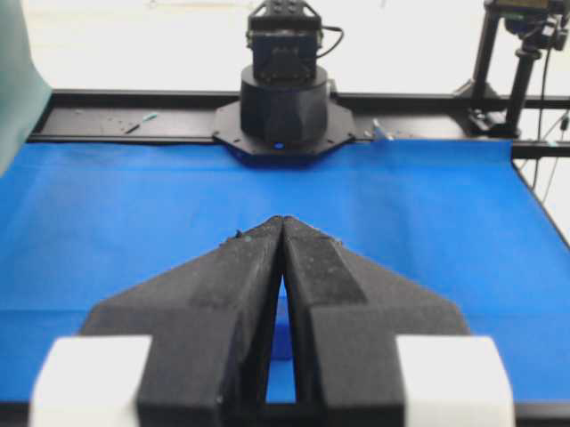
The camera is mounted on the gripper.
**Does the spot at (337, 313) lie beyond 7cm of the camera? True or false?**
True

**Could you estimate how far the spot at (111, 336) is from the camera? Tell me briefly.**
About 8.5cm from the camera.

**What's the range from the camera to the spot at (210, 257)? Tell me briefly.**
Close to 12.1cm.

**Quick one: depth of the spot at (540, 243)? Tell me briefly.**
I'd estimate 63.6cm.

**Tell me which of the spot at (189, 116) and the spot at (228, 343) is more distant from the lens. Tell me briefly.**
The spot at (189, 116) is further.

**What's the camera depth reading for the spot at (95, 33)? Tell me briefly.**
284.3cm.

